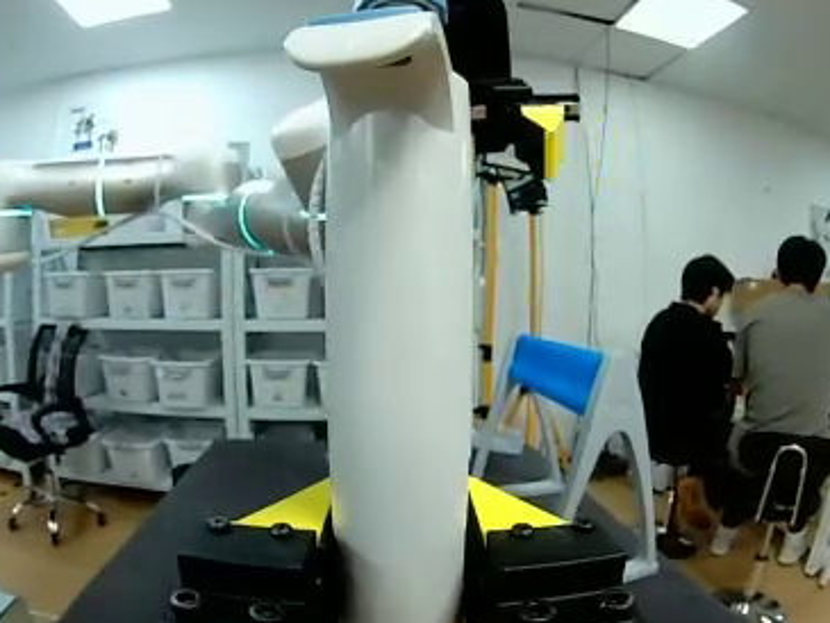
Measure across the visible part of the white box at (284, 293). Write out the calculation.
Actual size ≈ 26.6 cm
Edge pixels: (253, 293), (310, 293)
Size in the image = 310 − 253 = 57 px
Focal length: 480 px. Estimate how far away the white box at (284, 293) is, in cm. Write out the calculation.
Distance = focal length × actual size / size in the image = 480 × 26.6 / 57 = 224.0 cm
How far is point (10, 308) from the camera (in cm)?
198.4
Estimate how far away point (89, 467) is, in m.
2.07
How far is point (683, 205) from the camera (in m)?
2.92
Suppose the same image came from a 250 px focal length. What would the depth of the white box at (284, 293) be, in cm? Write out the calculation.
Distance = focal length × actual size / size in the image = 250 × 26.6 / 57 = 116.7 cm
